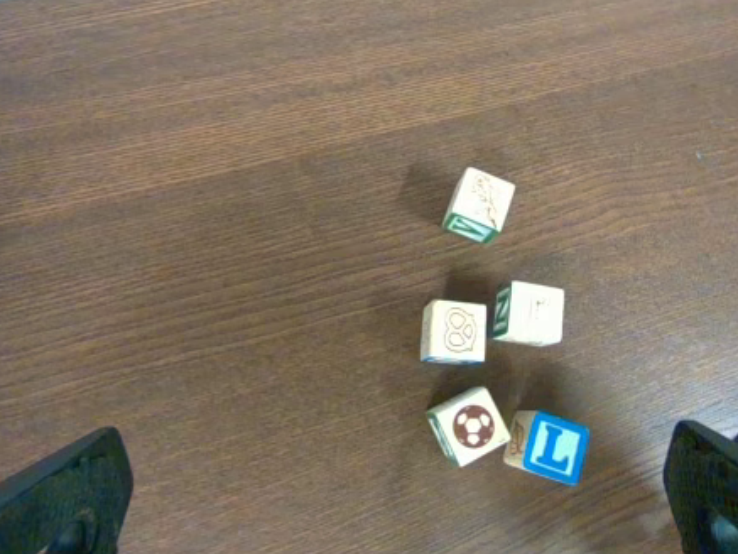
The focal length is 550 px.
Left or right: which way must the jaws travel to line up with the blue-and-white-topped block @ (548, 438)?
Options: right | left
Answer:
right
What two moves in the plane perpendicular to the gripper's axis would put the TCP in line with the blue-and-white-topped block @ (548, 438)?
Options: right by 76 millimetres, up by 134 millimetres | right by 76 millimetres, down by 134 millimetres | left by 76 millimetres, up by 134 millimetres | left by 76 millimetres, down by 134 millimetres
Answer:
right by 76 millimetres, down by 134 millimetres
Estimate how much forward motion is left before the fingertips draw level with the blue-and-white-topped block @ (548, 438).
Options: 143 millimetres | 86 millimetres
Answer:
143 millimetres
